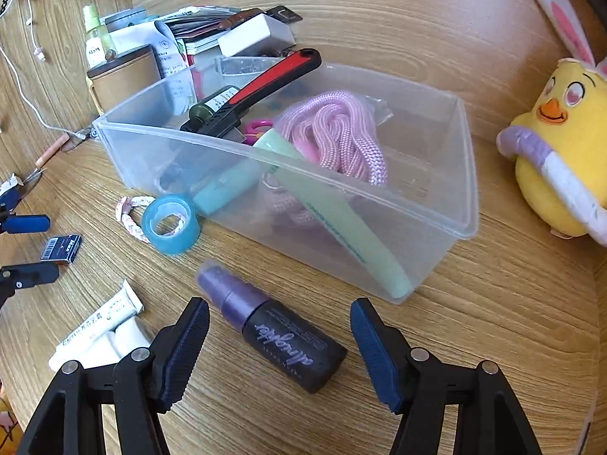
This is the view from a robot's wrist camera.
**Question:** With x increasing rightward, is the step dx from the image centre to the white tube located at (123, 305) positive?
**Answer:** no

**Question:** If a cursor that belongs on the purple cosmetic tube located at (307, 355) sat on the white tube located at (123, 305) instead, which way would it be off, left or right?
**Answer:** left

